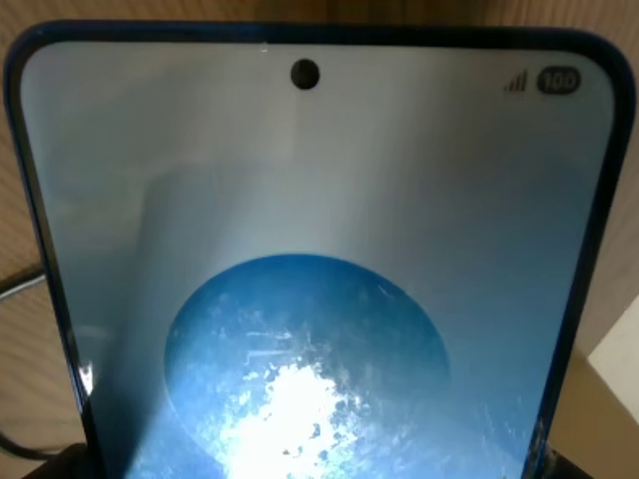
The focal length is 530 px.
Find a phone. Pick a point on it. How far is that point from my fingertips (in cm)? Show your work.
Where the fingertips would meet: pixel (312, 478), depth ~ 9.5 cm
Phone: pixel (319, 191), depth ~ 7.0 cm
Forward = object depth - fingertip depth = 7.0 - 9.5 = -2.5 cm
Right of the fingertips ~ 0.1 cm
Down from the fingertips ~ -4.7 cm
Straight-line distance = sqrt(forward**2 + right**2 + down**2) = sqrt((-2.5)**2 + 0.1**2 + (-4.7)**2) = 5.3 cm
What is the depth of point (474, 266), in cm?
7.4
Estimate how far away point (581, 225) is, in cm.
7.0
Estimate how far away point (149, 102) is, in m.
0.066
